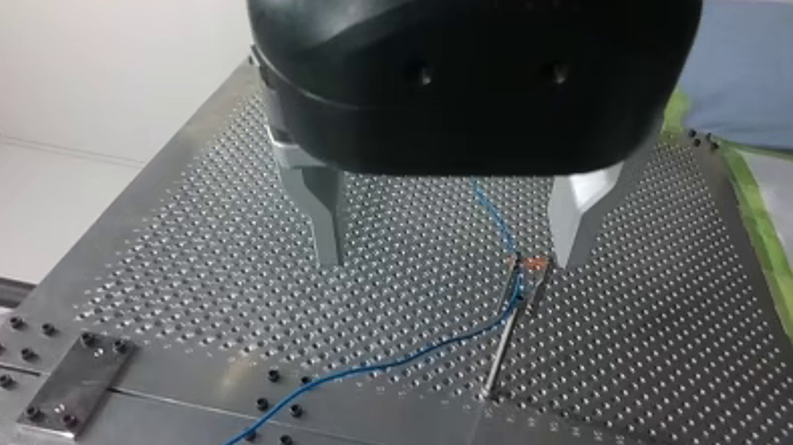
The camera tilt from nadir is 52 deg.
